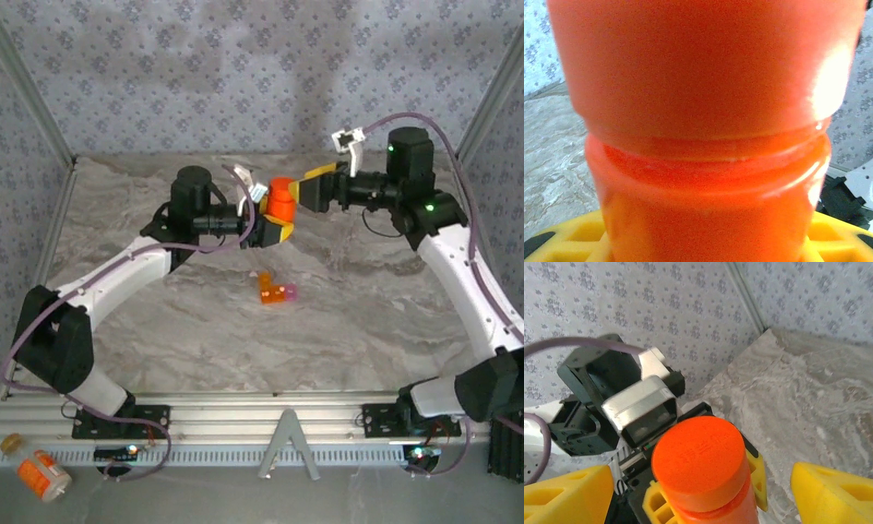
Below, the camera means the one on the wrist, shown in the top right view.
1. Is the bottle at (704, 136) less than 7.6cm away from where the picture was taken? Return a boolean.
true
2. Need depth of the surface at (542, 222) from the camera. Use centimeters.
33.2cm
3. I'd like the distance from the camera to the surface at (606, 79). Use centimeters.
4.3cm
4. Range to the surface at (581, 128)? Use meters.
0.520m
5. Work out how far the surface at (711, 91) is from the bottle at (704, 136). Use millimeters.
10mm
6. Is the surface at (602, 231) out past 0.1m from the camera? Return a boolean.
false
